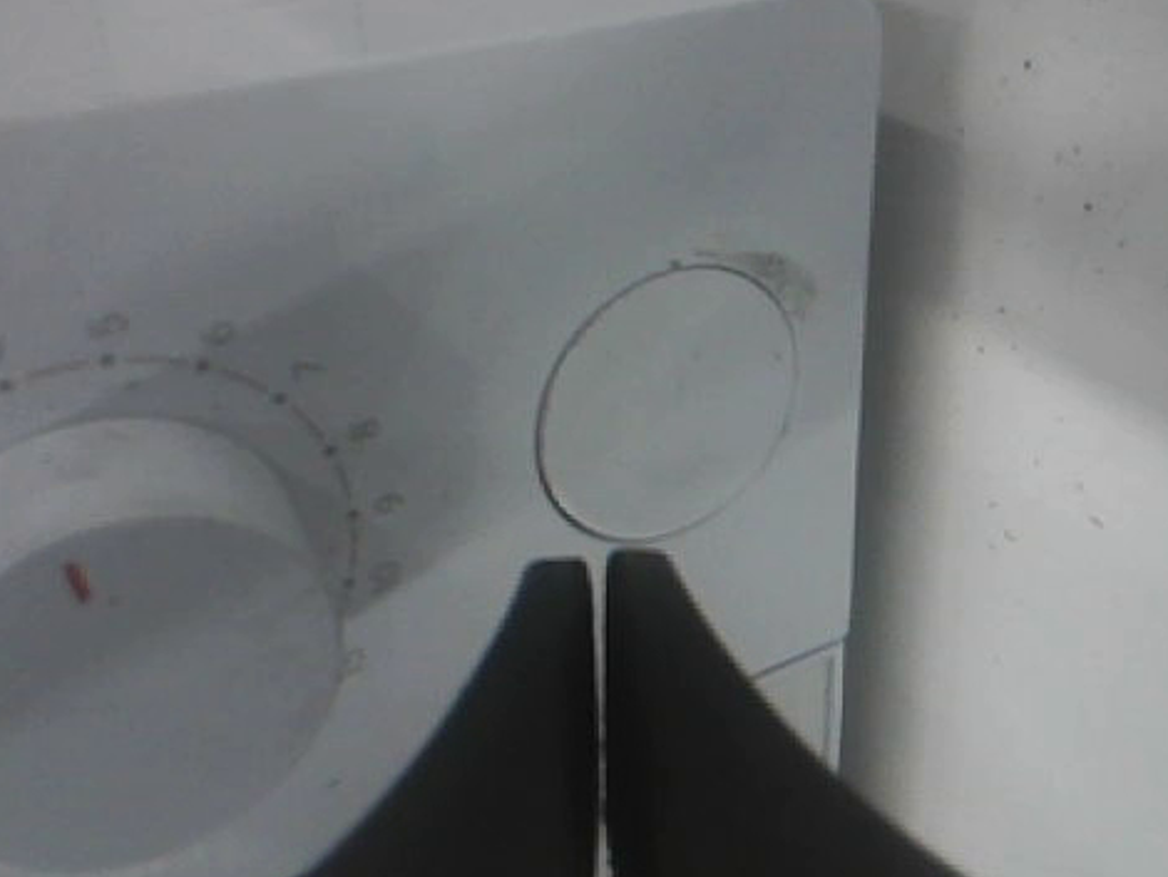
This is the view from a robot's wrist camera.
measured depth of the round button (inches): 5.6
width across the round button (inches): 1.3
